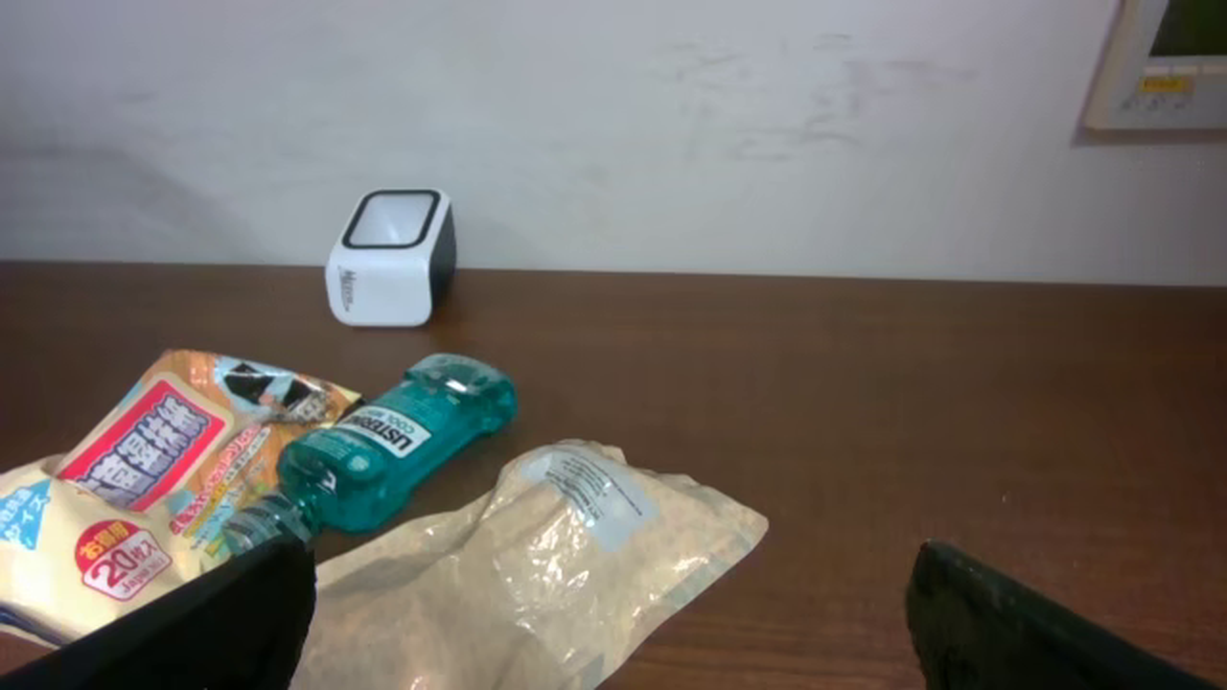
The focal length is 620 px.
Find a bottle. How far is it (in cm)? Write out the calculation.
Position in the image: (351, 468)
Opposite edges: (230, 550), (505, 378)
Apparent size = sqrt((505 - 230)^2 + (550 - 378)^2) = 324 px
True size ≈ 17.2 cm
Distance from the camera = focal length * true size / apparent size = 620 * 17.2 / 324 = 32.9 cm
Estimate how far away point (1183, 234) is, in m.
0.549
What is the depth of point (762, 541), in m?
0.322
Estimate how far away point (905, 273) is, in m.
0.598
